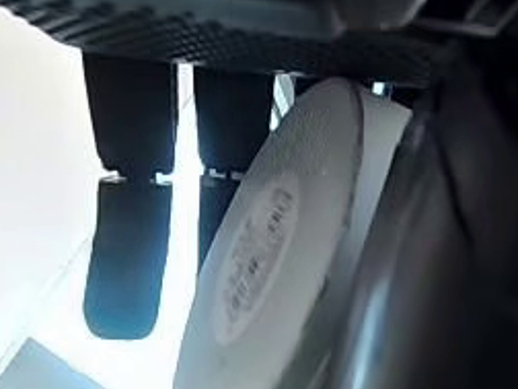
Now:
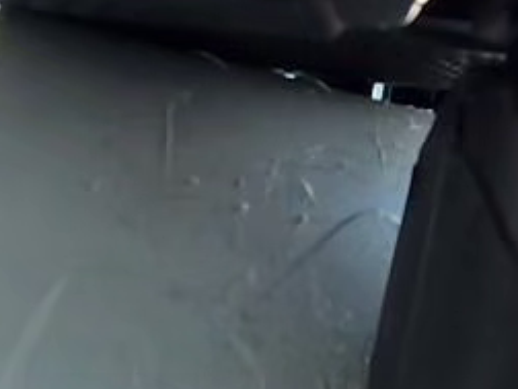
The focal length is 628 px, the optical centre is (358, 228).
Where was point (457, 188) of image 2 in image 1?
on the gripper
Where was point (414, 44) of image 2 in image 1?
on the gripper
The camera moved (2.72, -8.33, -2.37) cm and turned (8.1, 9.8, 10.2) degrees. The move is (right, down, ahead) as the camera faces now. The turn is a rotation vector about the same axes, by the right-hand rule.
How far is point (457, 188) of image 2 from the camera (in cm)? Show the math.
Same point in image 1: it moves with the camera, so can't triangulate
Depth: about 5.6 cm
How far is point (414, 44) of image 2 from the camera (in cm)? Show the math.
Same point in image 1: it moves with the camera, so can't triangulate
Depth: about 6.5 cm
